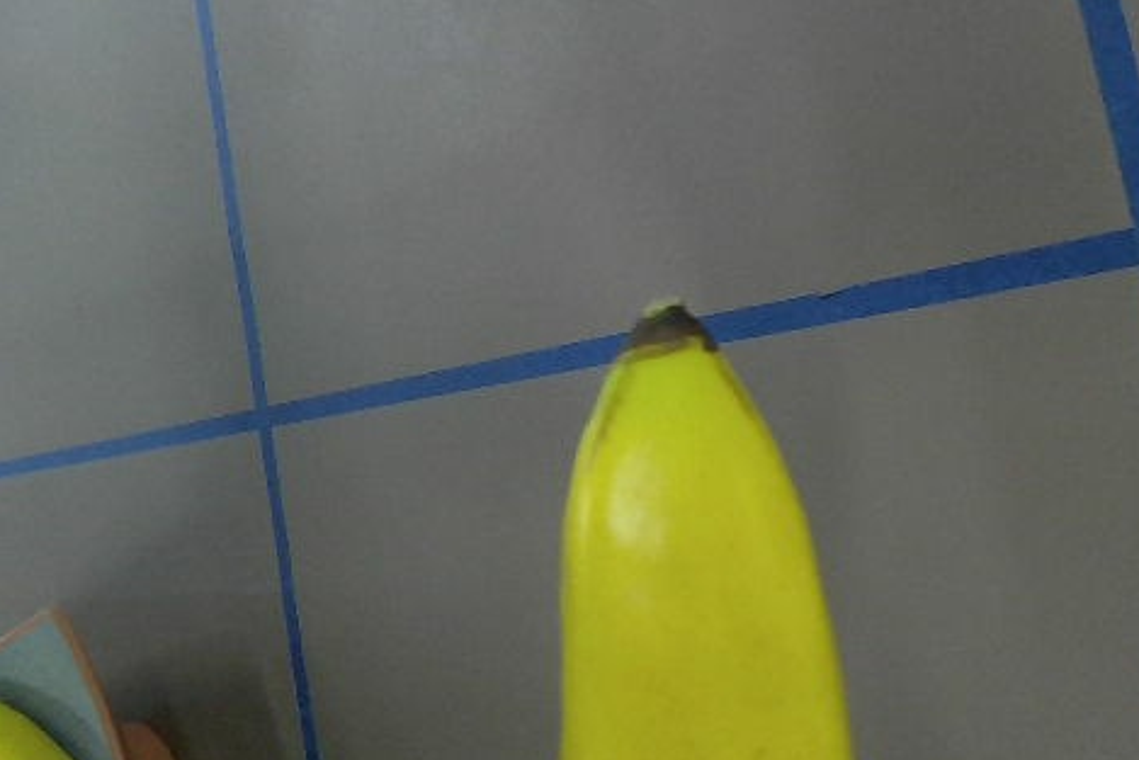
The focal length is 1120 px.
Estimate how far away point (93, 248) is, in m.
0.626
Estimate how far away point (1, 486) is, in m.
0.714
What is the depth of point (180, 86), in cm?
56.2
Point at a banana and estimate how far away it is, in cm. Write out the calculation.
Location: (705, 756)
Opposite edges: (562, 585), (819, 585)
Span in pixels = 819 - 562 = 257 px
True span: about 3.3 cm
Distance = focal length * true span / span in pixels = 1120 * 3.3 / 257 = 14.4 cm
